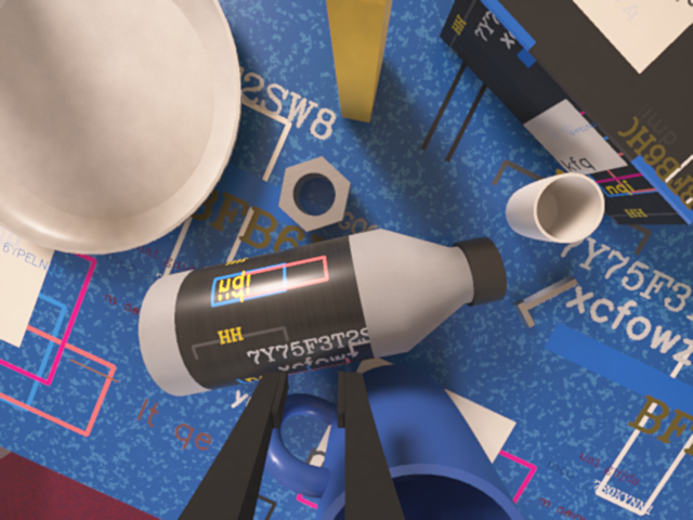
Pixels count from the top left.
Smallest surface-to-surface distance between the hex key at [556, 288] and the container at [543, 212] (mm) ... 26
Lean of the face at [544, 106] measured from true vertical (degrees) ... 0
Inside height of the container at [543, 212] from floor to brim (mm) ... 28
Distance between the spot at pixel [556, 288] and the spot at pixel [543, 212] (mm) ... 41
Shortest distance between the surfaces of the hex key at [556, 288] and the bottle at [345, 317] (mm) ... 29
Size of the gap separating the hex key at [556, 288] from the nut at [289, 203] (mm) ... 103
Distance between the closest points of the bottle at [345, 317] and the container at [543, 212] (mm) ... 22
